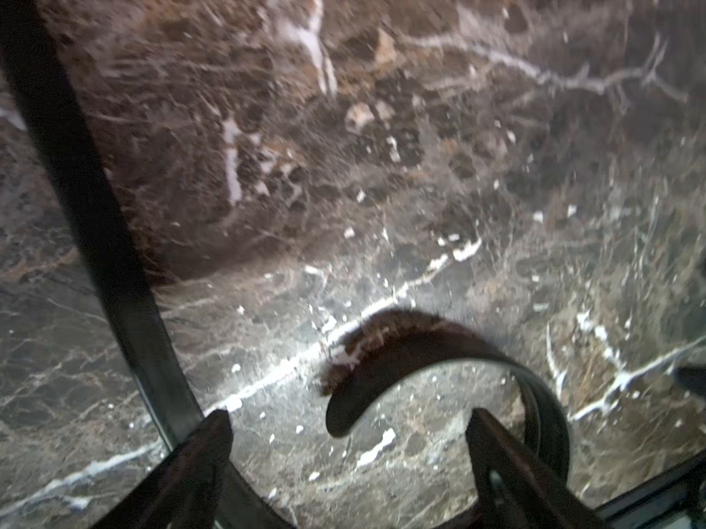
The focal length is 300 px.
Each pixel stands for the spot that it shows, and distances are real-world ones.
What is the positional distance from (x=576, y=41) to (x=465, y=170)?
0.107 metres

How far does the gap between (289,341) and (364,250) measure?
0.065 m

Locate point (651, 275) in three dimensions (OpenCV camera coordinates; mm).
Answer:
(238, 8, 241)

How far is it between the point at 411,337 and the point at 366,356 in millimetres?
31

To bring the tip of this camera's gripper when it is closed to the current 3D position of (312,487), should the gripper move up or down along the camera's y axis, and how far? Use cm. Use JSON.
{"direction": "down", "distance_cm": 8.3}

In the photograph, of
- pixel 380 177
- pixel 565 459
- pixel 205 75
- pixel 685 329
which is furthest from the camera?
pixel 685 329

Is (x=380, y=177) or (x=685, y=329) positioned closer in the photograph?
(x=380, y=177)

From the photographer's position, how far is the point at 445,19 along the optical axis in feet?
0.532

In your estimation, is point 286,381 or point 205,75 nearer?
point 205,75

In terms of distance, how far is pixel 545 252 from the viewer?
0.686 ft

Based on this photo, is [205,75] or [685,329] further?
[685,329]

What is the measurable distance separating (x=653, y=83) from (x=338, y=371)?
28.5cm

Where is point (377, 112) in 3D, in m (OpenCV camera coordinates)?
(0.013, -0.078, 0.161)

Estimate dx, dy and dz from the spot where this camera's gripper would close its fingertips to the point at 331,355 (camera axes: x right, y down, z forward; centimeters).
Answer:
(-1.1, 0.2, 8.2)

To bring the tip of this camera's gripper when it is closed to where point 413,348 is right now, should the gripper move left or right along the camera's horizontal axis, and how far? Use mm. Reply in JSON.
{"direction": "right", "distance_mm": 38}

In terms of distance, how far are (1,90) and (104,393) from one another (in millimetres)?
133

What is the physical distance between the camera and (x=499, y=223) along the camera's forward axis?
0.638ft

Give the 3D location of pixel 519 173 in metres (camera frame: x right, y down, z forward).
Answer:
(0.107, -0.055, 0.192)

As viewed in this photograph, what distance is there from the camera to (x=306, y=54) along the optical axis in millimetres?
146

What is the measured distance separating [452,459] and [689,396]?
0.246m

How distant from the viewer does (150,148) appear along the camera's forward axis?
0.136m

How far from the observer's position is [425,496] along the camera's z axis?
0.218m

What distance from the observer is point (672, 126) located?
220 mm

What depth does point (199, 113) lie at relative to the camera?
139 mm

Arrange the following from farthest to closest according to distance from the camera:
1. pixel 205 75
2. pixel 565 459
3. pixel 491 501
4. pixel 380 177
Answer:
pixel 565 459 > pixel 380 177 > pixel 205 75 > pixel 491 501

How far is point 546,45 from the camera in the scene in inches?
7.15

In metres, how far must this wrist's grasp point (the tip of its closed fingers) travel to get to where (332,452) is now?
0.113
